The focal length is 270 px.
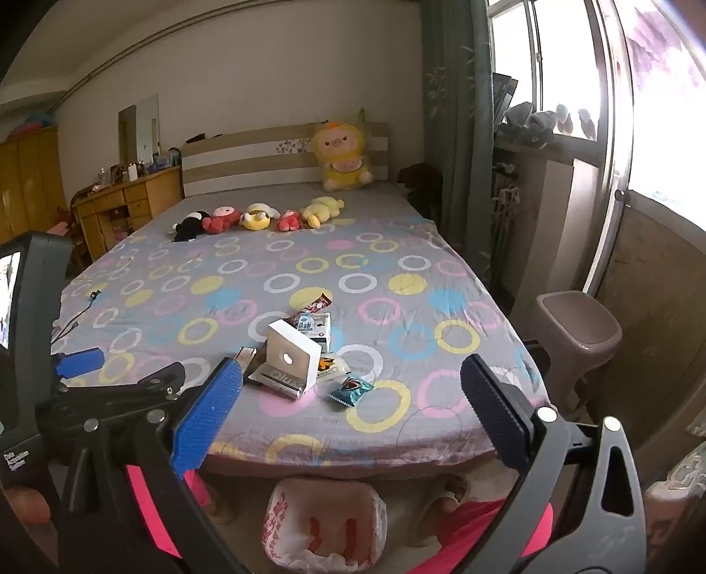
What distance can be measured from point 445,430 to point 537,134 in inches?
46.55

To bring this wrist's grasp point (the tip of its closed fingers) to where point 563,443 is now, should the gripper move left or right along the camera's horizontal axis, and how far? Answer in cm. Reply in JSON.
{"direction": "right", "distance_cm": 6.5}

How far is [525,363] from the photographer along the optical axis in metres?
0.47

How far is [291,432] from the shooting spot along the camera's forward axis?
1.230 ft

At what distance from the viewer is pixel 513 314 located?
1.08 metres

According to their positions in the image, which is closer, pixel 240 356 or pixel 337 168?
pixel 240 356

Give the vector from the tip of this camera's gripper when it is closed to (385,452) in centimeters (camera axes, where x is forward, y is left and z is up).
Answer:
(23.4, -4.8, -22.5)

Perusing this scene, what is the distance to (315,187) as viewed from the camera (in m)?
1.89

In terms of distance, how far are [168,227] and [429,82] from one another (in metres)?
2.05

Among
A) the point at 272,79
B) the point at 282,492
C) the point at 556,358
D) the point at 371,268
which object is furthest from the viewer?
the point at 272,79

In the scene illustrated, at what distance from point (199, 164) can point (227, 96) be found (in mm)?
643

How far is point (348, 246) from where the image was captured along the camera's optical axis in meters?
0.98

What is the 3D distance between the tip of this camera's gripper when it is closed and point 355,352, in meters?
0.42

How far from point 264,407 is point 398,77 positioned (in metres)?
2.30

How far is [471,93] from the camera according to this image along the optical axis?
37.51 inches

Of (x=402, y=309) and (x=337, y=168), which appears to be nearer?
(x=402, y=309)

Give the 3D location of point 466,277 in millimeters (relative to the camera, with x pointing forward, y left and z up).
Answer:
(770, -336, 21)

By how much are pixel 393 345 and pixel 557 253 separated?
748 mm

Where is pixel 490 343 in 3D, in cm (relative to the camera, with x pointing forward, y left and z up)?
(53.1, -29.6, -12.8)

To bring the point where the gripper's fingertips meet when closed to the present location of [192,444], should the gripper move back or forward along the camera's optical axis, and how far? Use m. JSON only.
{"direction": "back", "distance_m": 0.065}

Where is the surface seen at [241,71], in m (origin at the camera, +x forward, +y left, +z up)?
(1.596, 0.934, 1.762)

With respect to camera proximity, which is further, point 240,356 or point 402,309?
point 402,309

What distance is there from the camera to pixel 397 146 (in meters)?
1.97

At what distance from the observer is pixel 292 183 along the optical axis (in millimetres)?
2042

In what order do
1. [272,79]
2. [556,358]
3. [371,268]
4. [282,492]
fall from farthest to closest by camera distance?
[272,79] → [371,268] → [556,358] → [282,492]

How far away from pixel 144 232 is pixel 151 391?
173.4cm

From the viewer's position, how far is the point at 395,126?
6.210 feet
